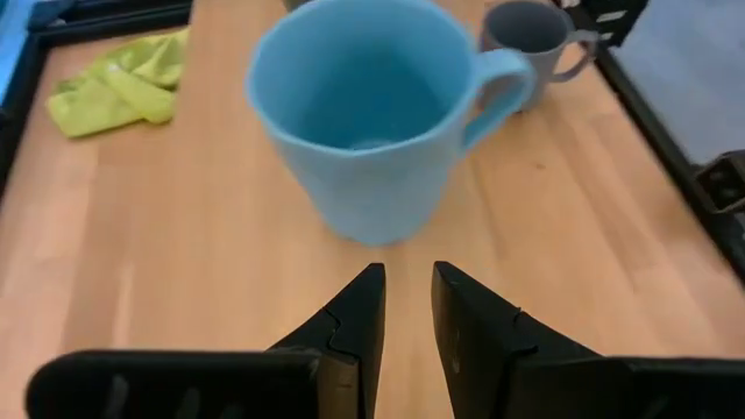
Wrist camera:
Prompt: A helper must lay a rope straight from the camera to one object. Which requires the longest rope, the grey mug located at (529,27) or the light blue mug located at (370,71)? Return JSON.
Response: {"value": "the grey mug"}

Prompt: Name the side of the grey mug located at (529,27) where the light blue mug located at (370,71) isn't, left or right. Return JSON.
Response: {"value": "right"}

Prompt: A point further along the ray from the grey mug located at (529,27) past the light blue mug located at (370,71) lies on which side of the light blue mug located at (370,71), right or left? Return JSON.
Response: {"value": "left"}

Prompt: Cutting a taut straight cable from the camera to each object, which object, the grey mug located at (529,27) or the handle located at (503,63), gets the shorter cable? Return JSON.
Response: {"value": "the handle"}

